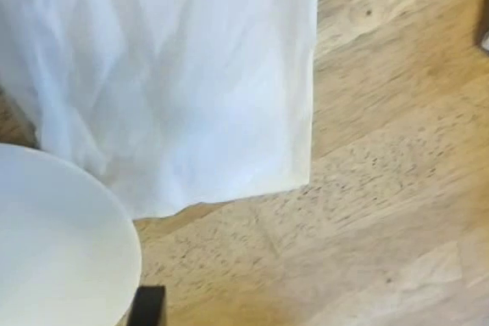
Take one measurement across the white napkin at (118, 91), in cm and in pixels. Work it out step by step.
Real size ~ 15.9 cm
Edges: (14, 107), (312, 62)
Apparent size = sqrt((312 - 14)**2 + (107 - 62)**2) = 301 px
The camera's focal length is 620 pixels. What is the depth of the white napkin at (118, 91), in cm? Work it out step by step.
Distance = focal length * real size / apparent size = 620 * 15.9 / 301 = 32.8 cm
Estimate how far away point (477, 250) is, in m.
0.47
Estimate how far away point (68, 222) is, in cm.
35.2
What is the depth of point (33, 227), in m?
0.35
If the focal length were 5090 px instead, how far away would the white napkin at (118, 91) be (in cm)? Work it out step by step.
Distance = focal length * real size / apparent size = 5090 * 15.9 / 301 = 268.9 cm
